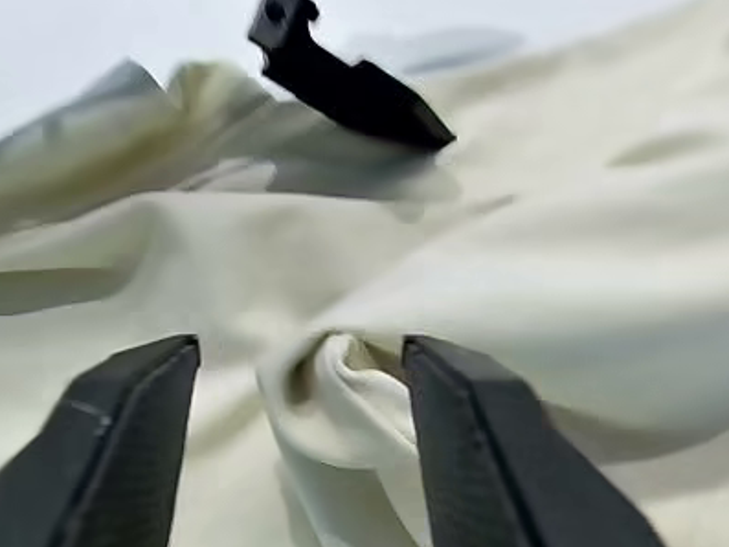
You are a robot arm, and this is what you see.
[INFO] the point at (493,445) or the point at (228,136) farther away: The point at (228,136)
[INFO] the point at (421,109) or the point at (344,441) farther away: The point at (421,109)
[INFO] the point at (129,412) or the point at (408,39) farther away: The point at (408,39)
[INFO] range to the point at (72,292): 19.2 centimeters
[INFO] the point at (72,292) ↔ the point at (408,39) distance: 18.4 centimeters
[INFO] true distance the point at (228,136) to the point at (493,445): 19.5 centimeters
